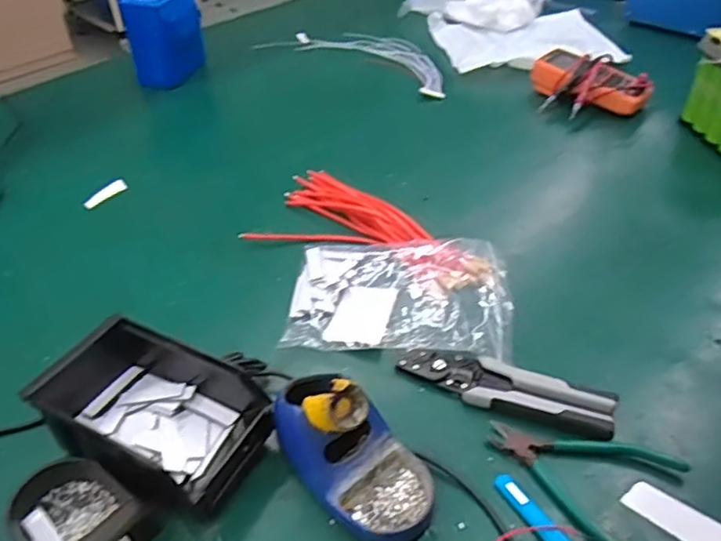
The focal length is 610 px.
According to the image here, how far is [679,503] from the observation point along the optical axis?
18.68 inches

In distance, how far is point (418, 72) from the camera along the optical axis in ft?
3.545

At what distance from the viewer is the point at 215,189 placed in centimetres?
83.8

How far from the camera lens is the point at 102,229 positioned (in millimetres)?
771

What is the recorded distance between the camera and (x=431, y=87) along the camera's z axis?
3.342 ft

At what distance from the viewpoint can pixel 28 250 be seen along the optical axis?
737 millimetres

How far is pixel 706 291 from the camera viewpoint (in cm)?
68.9

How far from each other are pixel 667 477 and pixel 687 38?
3.222ft

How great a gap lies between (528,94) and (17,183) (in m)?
0.788

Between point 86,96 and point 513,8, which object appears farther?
point 513,8

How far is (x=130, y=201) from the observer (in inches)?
31.97

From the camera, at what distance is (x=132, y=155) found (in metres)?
0.901

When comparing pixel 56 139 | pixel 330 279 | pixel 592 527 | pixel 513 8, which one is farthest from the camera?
pixel 513 8

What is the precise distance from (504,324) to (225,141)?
550mm

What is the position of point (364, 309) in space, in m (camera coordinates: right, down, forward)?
(0.004, 0.040, 0.629)

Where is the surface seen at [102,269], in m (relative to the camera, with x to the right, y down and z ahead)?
(-0.304, -0.001, 0.718)

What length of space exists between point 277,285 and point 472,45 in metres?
0.692

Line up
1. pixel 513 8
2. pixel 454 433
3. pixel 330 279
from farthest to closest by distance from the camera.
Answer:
1. pixel 513 8
2. pixel 330 279
3. pixel 454 433

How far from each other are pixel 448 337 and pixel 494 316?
55 mm

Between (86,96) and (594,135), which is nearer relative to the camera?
(594,135)

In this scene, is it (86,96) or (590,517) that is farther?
(86,96)

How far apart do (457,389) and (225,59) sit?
85.6 centimetres

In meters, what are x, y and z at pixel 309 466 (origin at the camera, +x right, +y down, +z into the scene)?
(-0.039, 0.150, 0.467)
